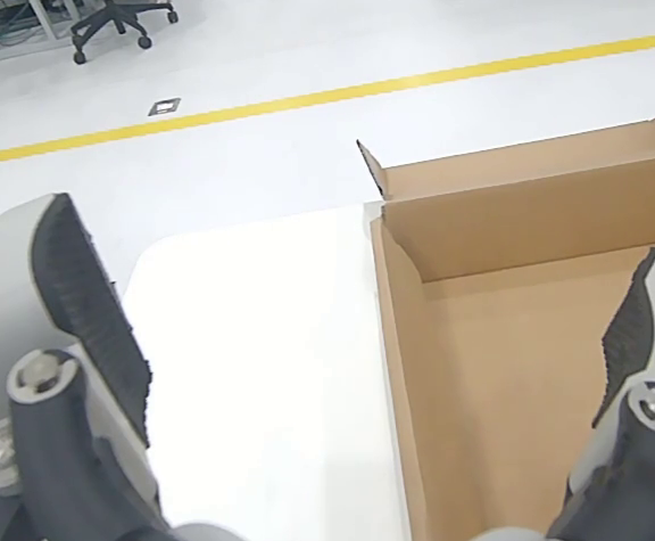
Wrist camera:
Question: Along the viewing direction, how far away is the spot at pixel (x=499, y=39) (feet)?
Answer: 7.0

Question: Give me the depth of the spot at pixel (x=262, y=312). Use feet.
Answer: 1.4

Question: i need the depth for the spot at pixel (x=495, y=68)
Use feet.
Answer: 6.5

